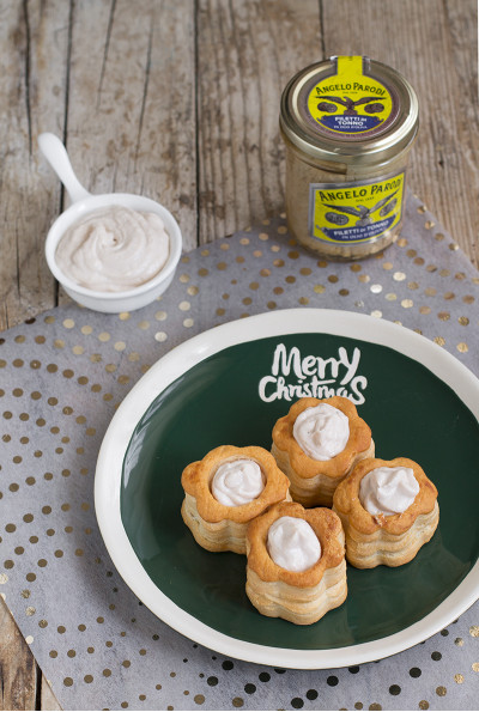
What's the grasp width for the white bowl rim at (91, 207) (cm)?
7.8 centimetres
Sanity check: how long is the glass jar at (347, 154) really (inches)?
4.3 inches
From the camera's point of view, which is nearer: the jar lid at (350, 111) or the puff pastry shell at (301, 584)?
the puff pastry shell
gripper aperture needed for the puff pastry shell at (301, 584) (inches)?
2.2 inches
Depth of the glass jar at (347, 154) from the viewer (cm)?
72.0 centimetres
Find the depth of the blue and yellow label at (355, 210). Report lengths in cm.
74.8 centimetres
